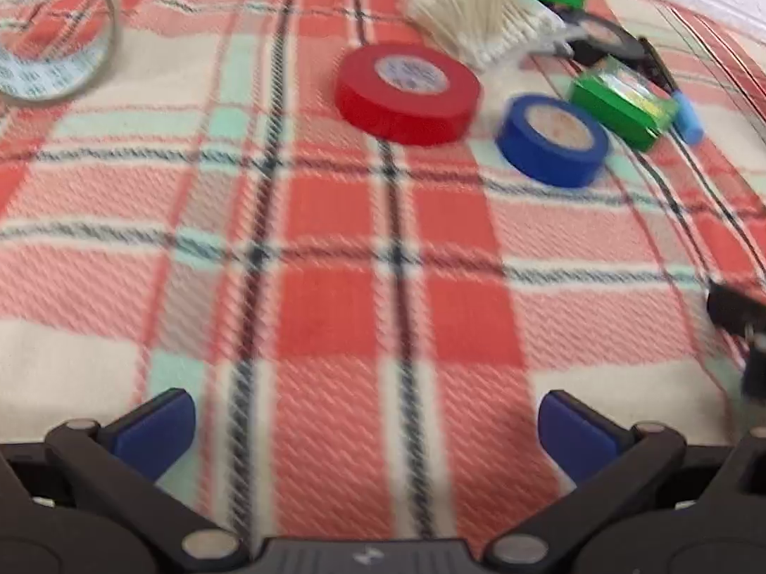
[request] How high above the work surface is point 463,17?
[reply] ~2.0 centimeters
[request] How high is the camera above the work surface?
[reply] ~14.4 centimeters
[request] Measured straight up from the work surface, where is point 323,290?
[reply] ~0.0 centimeters
